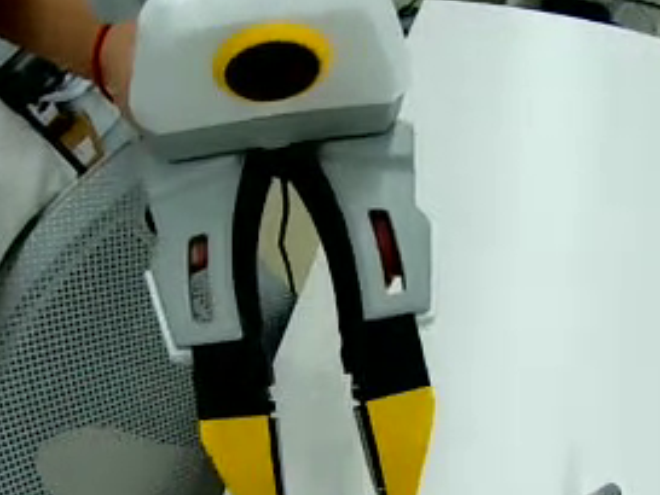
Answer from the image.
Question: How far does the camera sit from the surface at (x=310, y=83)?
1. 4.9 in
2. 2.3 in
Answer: 1. 4.9 in

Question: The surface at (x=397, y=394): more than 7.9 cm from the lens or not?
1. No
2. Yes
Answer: 2. Yes

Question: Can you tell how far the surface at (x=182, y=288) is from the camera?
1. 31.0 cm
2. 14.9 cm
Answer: 2. 14.9 cm

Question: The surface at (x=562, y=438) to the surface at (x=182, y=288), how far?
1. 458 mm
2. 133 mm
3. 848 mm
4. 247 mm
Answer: 4. 247 mm

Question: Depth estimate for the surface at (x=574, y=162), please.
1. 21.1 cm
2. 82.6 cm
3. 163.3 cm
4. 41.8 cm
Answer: 4. 41.8 cm

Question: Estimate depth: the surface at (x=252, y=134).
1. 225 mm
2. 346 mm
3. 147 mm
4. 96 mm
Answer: 3. 147 mm

